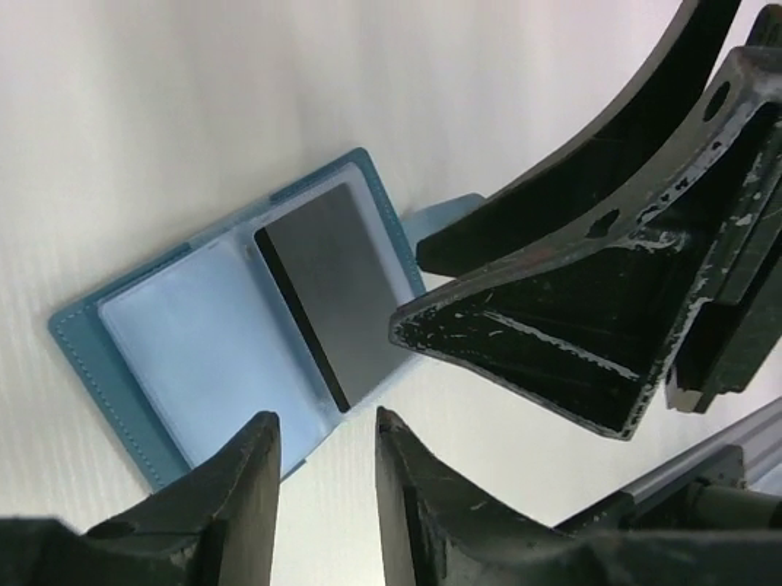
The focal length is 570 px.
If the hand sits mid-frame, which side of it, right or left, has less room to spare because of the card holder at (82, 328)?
Left
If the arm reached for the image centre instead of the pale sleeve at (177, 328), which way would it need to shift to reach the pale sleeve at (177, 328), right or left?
Left
